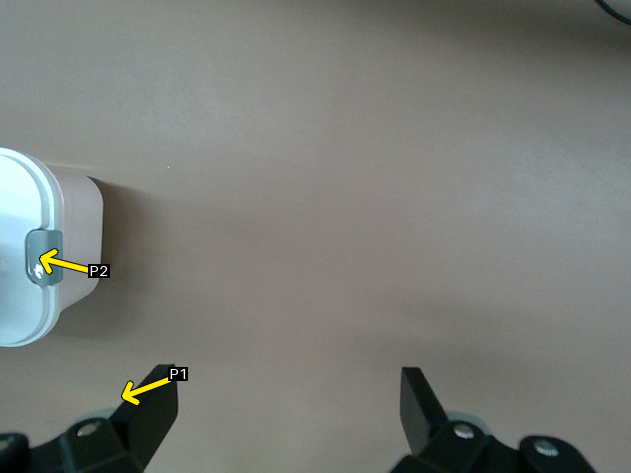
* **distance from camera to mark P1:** 63.1 cm
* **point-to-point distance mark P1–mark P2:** 30.6 cm
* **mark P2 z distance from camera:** 44.3 cm
